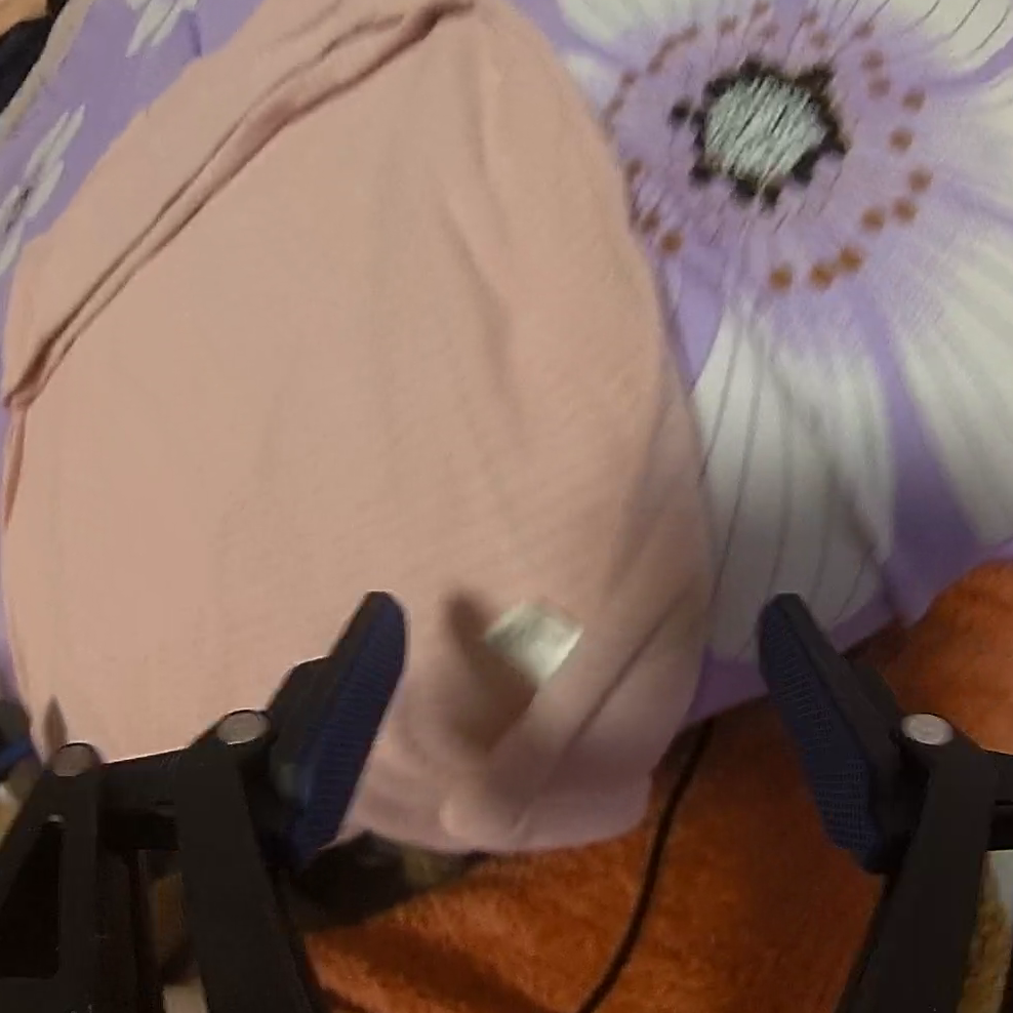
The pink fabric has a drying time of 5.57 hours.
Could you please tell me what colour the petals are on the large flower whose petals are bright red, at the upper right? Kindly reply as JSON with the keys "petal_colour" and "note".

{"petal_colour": "white", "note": "The large flower's petals are white, not bright red."}

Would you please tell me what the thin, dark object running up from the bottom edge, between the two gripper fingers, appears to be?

It appears to be a thin black cord or cable.

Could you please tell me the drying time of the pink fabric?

5.57 hours

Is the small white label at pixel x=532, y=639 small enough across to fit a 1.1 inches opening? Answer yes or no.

Yes.

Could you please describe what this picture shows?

A gripper with two dark fingers is held over a piece of pale pink fabric, which lies on a purple floral cloth and a fuzzy rust-orange one.

